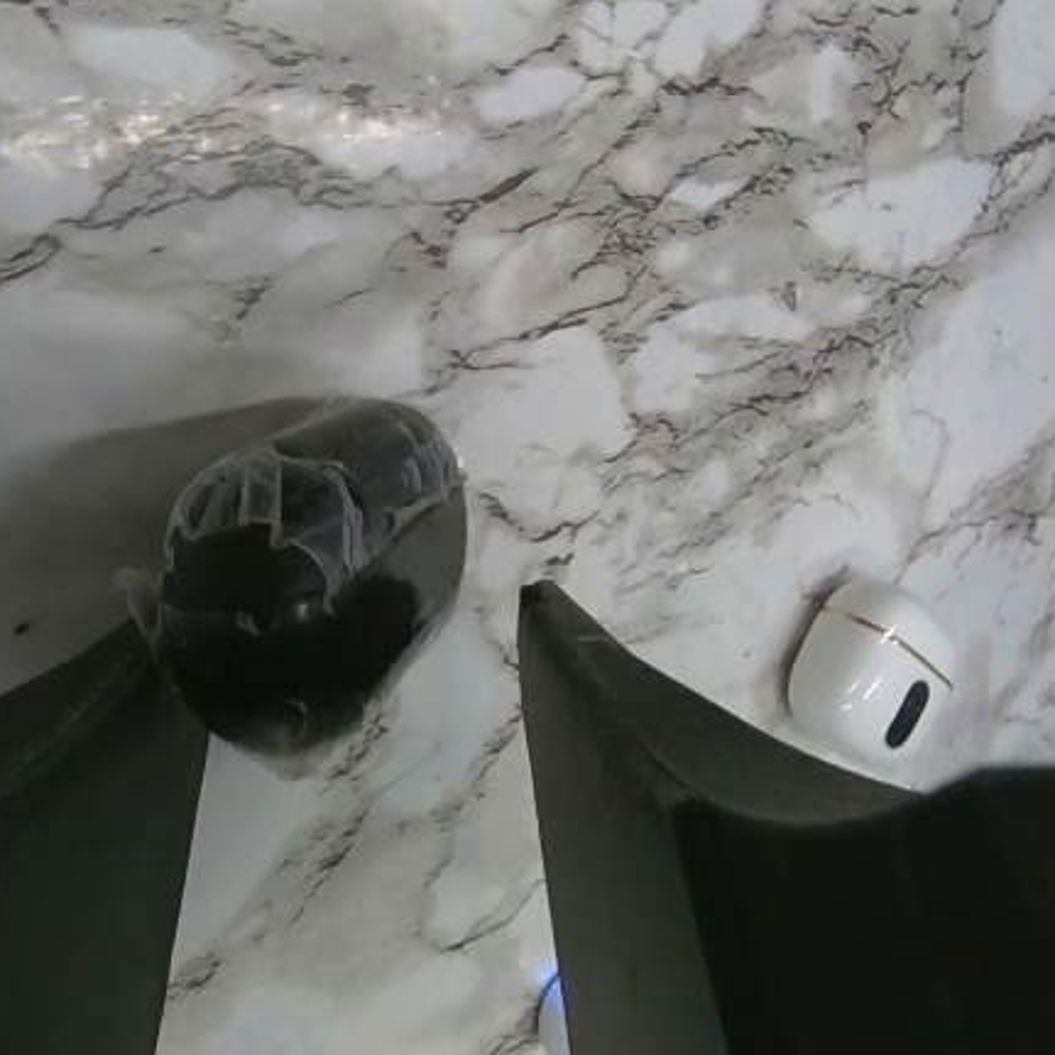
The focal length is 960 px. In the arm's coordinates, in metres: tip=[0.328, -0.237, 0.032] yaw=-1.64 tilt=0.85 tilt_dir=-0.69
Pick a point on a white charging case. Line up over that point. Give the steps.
White charging case: pixel (872, 681)
Spot straight below the gripper: (367, 600)
Offset right in the picture ≈ 0.142 m
Offset up in the picture ≈ -0.049 m
Picture right, in the arm's axes = (cos(yaw), sin(yaw)) = (cos(-1.64), sin(-1.64)) = (-0.069, -0.998)
Picture up, in the arm's axes = (-sin(yaw), cos(yaw)) = (0.998, -0.069)
Move = offset right × picture right + offset up × picture up = 0.142 × (-0.069, -0.998) + (-0.049) × (0.998, -0.069) = (-0.059, -0.138) m
Target = tip + move = (0.328, -0.237) + (-0.059, -0.138) = (0.269, -0.375) m
Length of the move = √((-0.059)² + (-0.138)²) = 0.150 m
Lined up before the move (within 0.02 m)? 0.150 ≥ 0.02, so no
